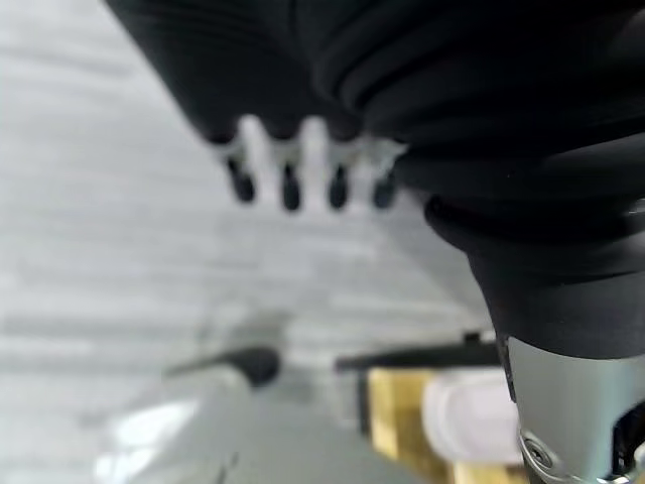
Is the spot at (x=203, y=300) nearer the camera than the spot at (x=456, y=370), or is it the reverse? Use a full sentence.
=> Weighing the spot at (x=203, y=300) against the spot at (x=456, y=370) for camera distance, the nearer is the spot at (x=456, y=370).
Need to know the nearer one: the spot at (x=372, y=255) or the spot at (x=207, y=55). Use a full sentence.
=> Between the spot at (x=372, y=255) and the spot at (x=207, y=55), the one that comes first in depth is the spot at (x=207, y=55).
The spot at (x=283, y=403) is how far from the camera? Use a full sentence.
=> From the viewpoint of this photo, the spot at (x=283, y=403) is 0.524 metres away.
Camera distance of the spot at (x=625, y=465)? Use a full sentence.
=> The camera is separated from the spot at (x=625, y=465) by 0.117 metres.
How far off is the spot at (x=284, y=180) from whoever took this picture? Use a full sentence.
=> The z-distance from the camera to the spot at (x=284, y=180) is 0.154 metres.
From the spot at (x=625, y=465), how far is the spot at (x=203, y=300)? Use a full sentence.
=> The straight-line distance between the spot at (x=625, y=465) and the spot at (x=203, y=300) is 0.541 metres.
